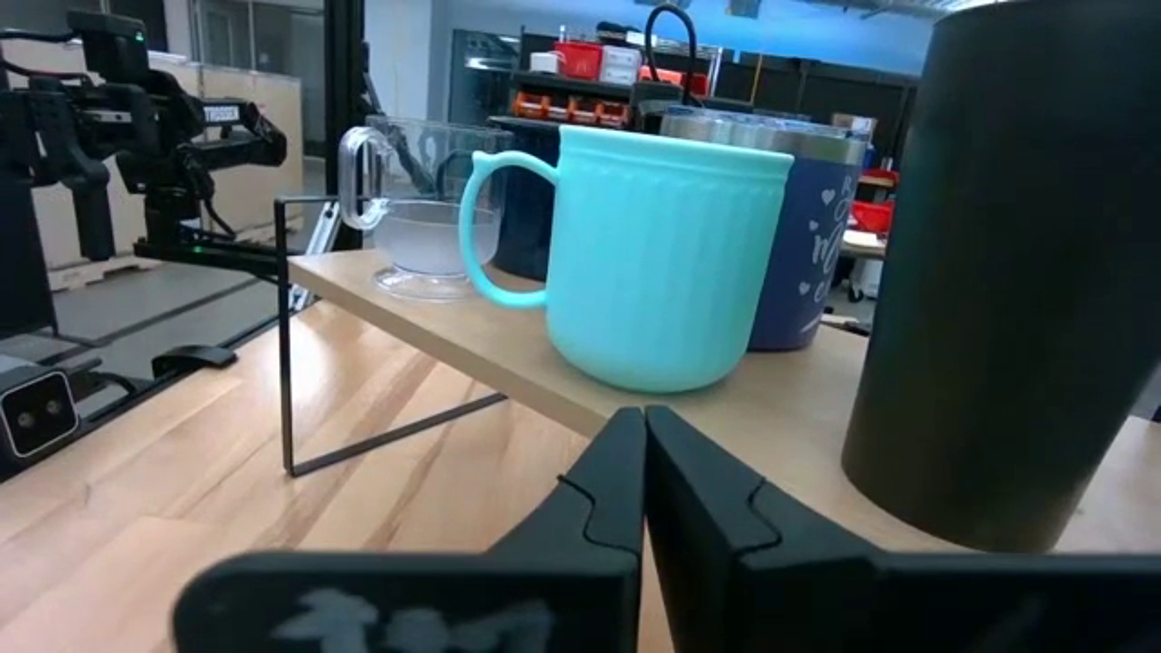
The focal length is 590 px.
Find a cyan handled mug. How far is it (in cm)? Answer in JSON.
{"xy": [666, 207], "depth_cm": 18.7}
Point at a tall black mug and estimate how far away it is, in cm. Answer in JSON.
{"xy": [1013, 356], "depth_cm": 14.1}
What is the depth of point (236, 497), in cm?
35.7
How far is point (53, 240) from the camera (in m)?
2.83
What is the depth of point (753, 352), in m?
0.28
